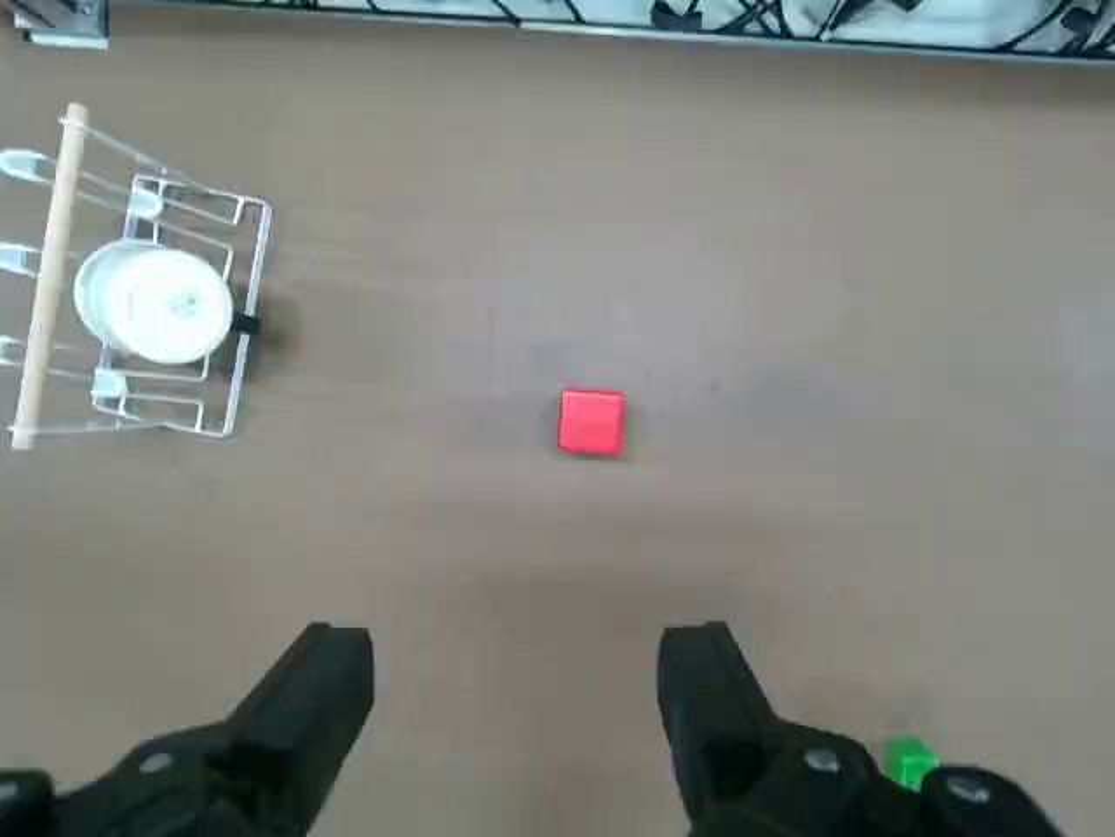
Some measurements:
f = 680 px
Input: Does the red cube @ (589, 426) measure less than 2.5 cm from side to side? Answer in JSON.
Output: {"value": false}
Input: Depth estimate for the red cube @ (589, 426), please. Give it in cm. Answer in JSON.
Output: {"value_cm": 59.3}
